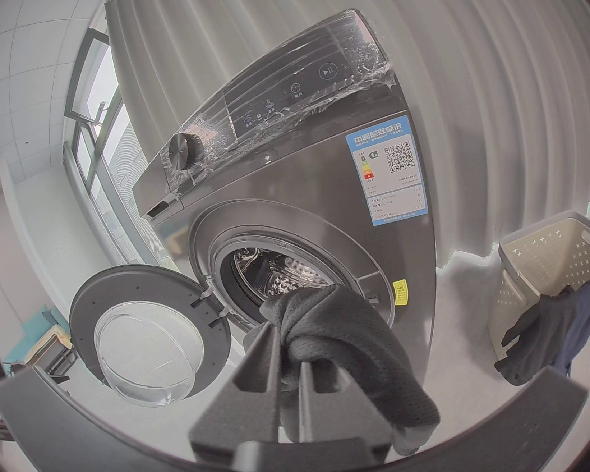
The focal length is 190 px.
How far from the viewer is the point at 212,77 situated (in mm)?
592

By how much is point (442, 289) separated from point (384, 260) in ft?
2.337

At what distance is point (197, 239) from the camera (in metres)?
0.366

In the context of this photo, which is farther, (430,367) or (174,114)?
(174,114)

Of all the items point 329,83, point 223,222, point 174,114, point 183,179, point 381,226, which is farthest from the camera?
point 174,114

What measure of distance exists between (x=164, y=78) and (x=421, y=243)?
1.247m

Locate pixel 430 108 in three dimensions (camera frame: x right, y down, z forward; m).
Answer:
(0.485, -0.436, 0.482)

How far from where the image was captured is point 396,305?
0.869 ft

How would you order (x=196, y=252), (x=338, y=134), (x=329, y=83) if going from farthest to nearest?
(x=196, y=252) → (x=338, y=134) → (x=329, y=83)

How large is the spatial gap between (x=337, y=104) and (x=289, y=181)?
4.02 inches

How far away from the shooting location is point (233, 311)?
48.6 cm

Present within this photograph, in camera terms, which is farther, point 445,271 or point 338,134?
point 445,271

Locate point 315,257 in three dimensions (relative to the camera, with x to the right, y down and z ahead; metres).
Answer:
(0.031, 0.032, 0.279)

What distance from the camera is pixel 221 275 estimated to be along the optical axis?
40.5 cm

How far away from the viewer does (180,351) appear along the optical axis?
37.7 centimetres

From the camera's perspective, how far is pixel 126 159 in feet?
4.849

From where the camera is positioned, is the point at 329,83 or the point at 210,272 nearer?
the point at 329,83

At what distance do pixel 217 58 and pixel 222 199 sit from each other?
2.512ft

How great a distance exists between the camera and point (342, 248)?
253mm

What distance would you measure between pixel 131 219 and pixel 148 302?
2.441 metres

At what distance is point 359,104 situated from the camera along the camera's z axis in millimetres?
150

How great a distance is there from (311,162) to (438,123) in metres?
0.682

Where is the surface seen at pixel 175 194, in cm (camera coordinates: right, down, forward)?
(-21.9, -7.3, 29.8)
